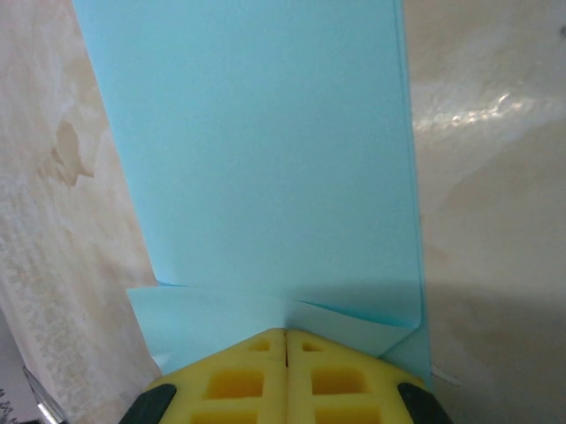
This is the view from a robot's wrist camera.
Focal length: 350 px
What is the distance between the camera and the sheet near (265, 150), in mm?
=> 78
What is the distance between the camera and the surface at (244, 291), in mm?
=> 99
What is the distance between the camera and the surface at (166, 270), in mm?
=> 128
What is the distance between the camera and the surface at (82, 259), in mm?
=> 190
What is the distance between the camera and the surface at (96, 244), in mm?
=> 169
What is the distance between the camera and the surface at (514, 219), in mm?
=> 51
